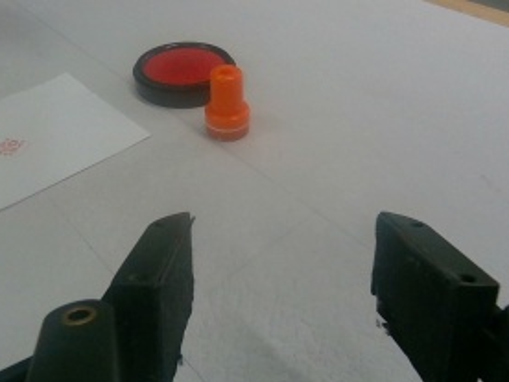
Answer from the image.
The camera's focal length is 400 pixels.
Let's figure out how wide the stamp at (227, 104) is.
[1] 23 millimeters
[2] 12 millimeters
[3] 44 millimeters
[1] 23 millimeters
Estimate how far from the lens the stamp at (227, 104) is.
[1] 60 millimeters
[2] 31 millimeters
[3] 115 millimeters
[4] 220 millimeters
[4] 220 millimeters
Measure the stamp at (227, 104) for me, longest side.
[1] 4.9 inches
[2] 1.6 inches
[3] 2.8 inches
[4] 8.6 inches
[2] 1.6 inches
